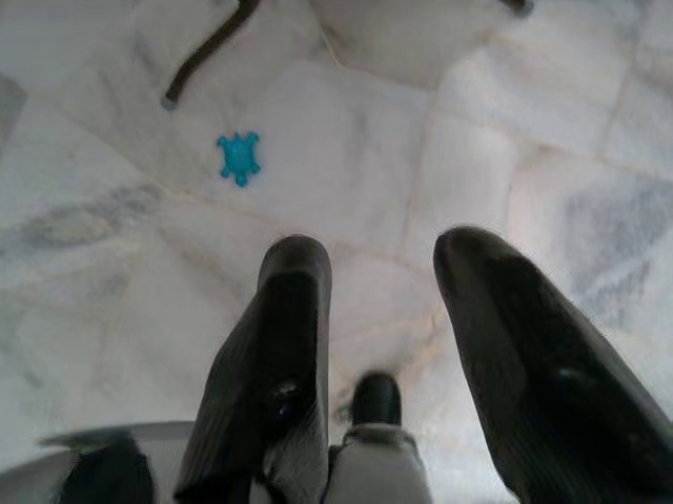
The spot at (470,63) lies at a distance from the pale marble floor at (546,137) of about 16.9 cm.
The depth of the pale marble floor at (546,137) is 65.8 cm.
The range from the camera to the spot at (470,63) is 68.2 cm.
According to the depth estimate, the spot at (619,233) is 63.2 cm from the camera.
